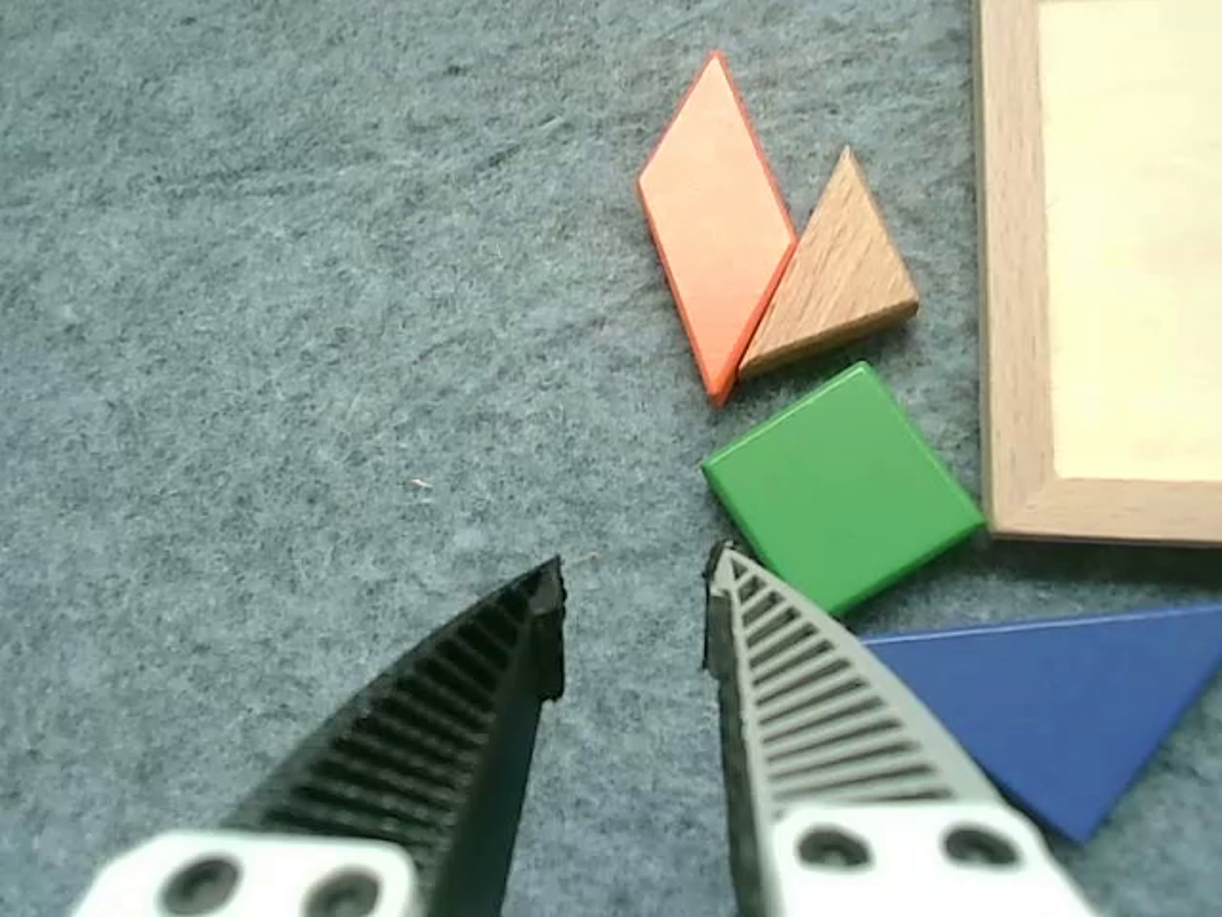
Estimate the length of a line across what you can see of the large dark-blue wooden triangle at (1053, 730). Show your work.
Real size ≈ 3.2 cm
Edge pixels: (1043, 622), (1064, 837)
Size in the image = √((1064 - 1043)² + (837 - 622)²) = 216 px
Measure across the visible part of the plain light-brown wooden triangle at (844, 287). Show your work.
Real size ≈ 2.3 cm
Edge pixels: (790, 261), (907, 318)
Size in the image = √((907 - 790)² + (318 - 261)²) = 130 px
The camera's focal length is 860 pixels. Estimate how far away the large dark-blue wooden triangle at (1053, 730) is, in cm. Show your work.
Distance = focal length · real size / size in the image = 860 · 3.2 / 216 = 12.7 cm
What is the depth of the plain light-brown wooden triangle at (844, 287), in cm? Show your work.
Distance = focal length · real size / size in the image = 860 · 2.3 / 130 = 15.2 cm
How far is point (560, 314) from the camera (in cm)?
17.9
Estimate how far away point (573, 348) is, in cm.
17.7
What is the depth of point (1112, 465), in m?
0.144
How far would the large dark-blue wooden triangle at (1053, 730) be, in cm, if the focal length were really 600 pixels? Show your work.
Distance = focal length · real size / size in the image = 600 · 3.2 / 216 = 8.9 cm
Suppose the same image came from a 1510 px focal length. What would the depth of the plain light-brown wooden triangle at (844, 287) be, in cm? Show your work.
Distance = focal length · real size / size in the image = 1510 · 2.3 / 130 = 26.7 cm
